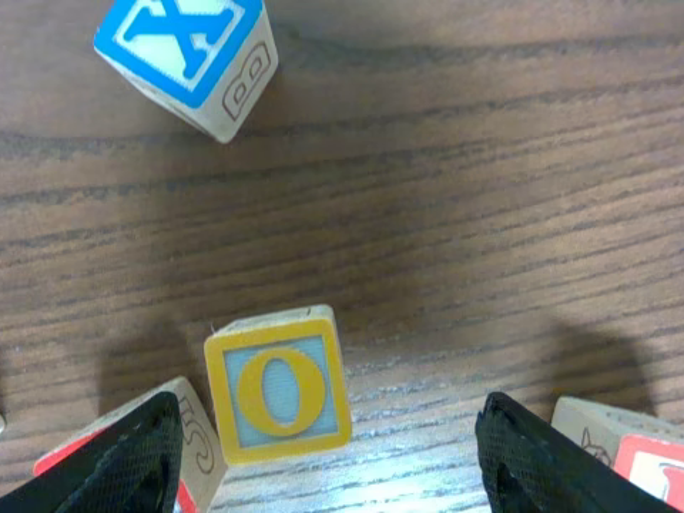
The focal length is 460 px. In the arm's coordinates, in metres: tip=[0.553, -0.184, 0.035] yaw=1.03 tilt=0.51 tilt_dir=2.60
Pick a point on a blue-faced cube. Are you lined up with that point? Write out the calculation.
Blue-faced cube: at (272, 355)
Spot straight below the gripper: (321, 411)
Gap right in the picture ≈ -0.011 m
Gap up in the picture ≈ 0.012 m
Picture right, in the arm's axes = (cos(yaw), sin(yaw)) = (cos(1.03), sin(1.03)) = (0.515, 0.857)
Picture up, in the arm's axes = (-sin(yaw), cos(yaw)) = (-0.857, 0.515)
Move = gap right * picture right + gap up * picture up = -0.011 * (0.515, 0.857) + 0.012 * (-0.857, 0.515) = (-0.016, -0.003) m
Target = tip + move = (0.553, -0.184) + (-0.016, -0.003) = (0.537, -0.187) m
Length of the move = sqrt((-0.016)^2 + (-0.003)^2) = 0.016 m
Lined up (within 0.02 m)? 0.016 < 0.02, so yes
